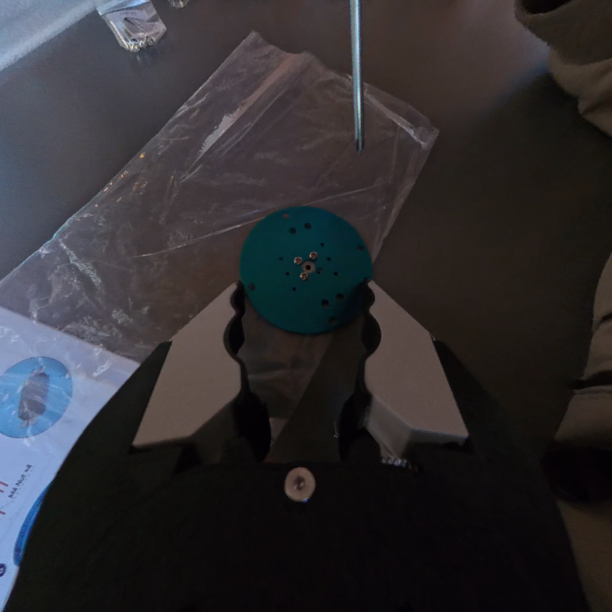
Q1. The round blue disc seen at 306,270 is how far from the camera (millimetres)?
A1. Roughly 150 millimetres from the viewpoint.

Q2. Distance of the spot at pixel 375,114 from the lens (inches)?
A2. 7.6 inches.

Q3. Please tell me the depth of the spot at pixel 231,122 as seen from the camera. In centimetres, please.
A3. About 18.5 centimetres.

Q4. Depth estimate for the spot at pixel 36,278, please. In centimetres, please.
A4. About 15.0 centimetres.

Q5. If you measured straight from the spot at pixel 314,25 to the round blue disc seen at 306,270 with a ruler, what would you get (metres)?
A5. It comes to 0.222 metres.

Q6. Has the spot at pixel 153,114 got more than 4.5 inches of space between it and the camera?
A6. yes

